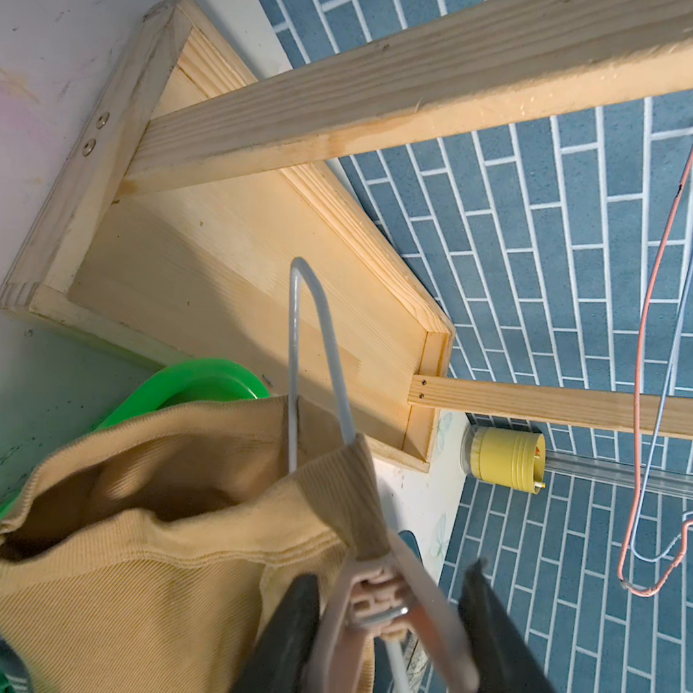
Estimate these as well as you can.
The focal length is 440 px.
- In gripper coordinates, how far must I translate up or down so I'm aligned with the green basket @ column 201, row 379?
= down by 7.2 centimetres
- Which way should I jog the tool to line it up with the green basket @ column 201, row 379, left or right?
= left
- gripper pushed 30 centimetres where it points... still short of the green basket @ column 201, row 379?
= no
